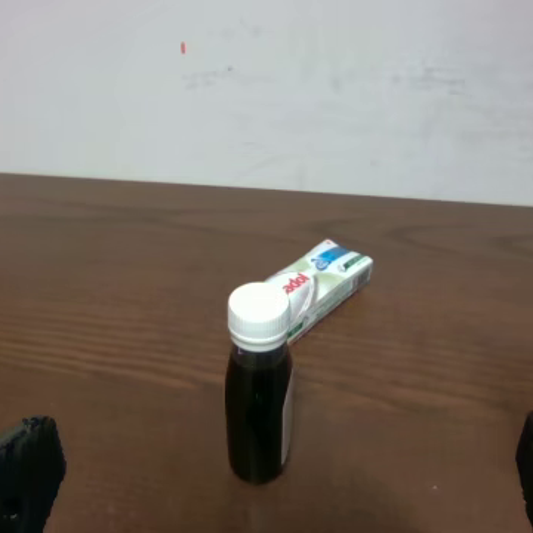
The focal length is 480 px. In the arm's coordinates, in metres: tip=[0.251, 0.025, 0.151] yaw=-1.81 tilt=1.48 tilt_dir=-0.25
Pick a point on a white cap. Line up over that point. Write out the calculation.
White cap: pixel (261, 316)
Going straight down, the gripper lands: below the picture
Gap right in the picture ~ -0.005 m
Gap up in the picture ~ 0.117 m
Picture right, in the arm's axes = (cos(yaw), sin(yaw)) = (cos(-1.81), sin(-1.81)) = (-0.237, -0.972)
Picture up, in the arm's axes = (-sin(yaw), cos(yaw)) = (0.972, -0.237)
Move = gap right * picture right + gap up * picture up = -0.005 * (-0.237, -0.972) + 0.117 * (0.972, -0.237) = (0.115, -0.023) m
Target = tip + move = (0.251, 0.025) + (0.115, -0.023) = (0.366, 0.002) m
Distance to move = sqrt(0.115**2 + (-0.023)**2) = 0.117 m
Lined up before the move (within 0.02 m)? 0.117 >= 0.02, so no
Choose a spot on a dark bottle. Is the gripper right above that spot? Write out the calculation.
Dark bottle: pixel (261, 360)
Going straight down, the gripper lands: below the picture
Gap right in the picture ~ -0.005 m
Gap up in the picture ~ 0.112 m
Picture right, in the arm's axes = (cos(yaw), sin(yaw)) = (cos(-1.81), sin(-1.81)) = (-0.237, -0.972)
Picture up, in the arm's axes = (-sin(yaw), cos(yaw)) = (0.972, -0.237)
Move = gap right * picture right + gap up * picture up = -0.005 * (-0.237, -0.972) + 0.112 * (0.972, -0.237) = (0.110, -0.022) m
Target = tip + move = (0.251, 0.025) + (0.110, -0.022) = (0.361, 0.003) m
Distance to move = sqrt(0.110**2 + (-0.022)**2) = 0.112 m
Lined up (within 0.02 m)? 0.112 >= 0.02, so no
